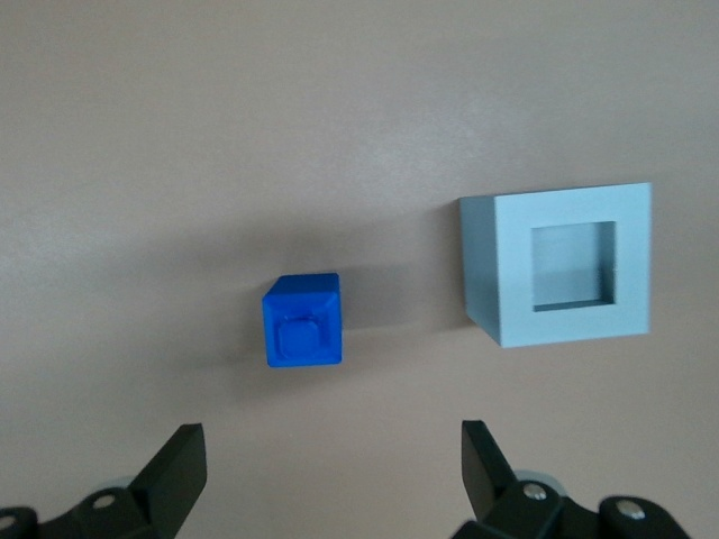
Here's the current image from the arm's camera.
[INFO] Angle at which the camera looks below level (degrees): 81 deg
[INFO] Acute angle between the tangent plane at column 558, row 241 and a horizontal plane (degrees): 3 deg
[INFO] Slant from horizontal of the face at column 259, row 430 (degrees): 0 deg
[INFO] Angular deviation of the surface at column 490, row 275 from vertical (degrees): 2 deg
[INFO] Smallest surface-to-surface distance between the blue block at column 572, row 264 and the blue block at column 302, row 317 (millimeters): 90mm
